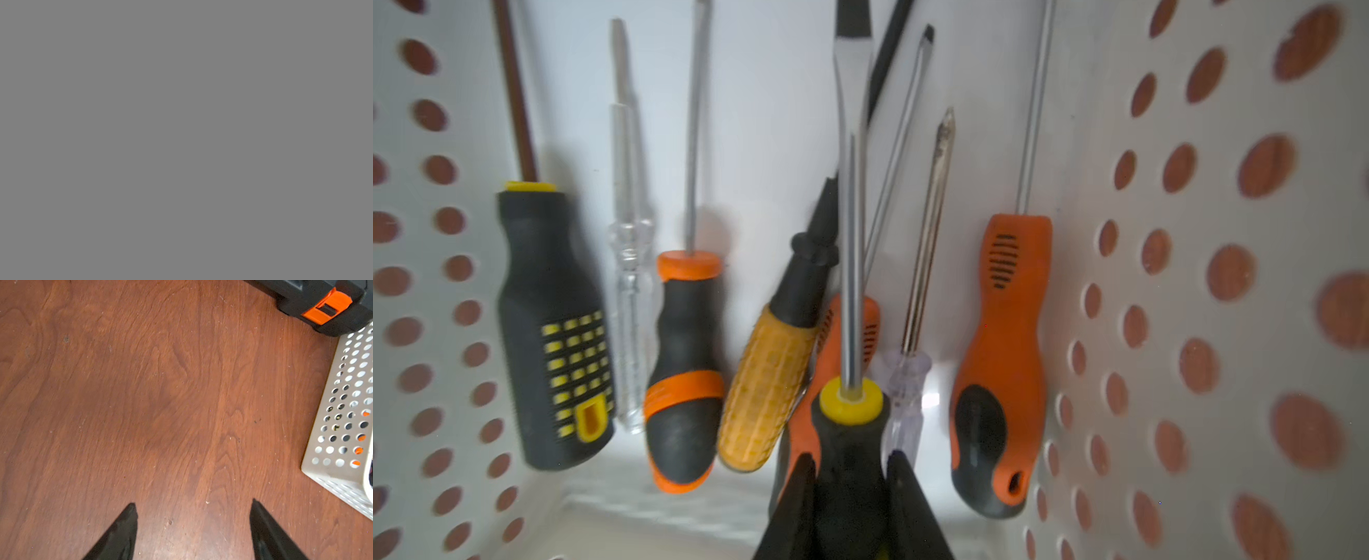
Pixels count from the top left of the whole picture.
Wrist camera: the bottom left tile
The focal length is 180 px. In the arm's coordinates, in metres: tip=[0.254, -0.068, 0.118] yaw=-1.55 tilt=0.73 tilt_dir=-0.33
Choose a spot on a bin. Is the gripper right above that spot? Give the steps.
Bin: pixel (347, 394)
Where the gripper would land: (163, 475)
Error right in the image ≈ 0.233 m
Error up in the image ≈ 0.090 m
Image right, in the arm's axes = (cos(yaw), sin(yaw)) = (cos(-1.55), sin(-1.55)) = (0.021, -1.000)
Image up, in the arm's axes = (-sin(yaw), cos(yaw)) = (1.000, 0.021)
Move = error right * image right + error up * image up = 0.233 * (0.021, -1.000) + 0.090 * (1.000, 0.021) = (0.095, -0.231) m
Goal = tip + move = (0.254, -0.068) + (0.095, -0.231) = (0.349, -0.299) m
Length of the move = sqrt(0.095^2 + (-0.231)^2) = 0.250 m
Lined up (within 0.02 m)? 0.250 >= 0.02, so no
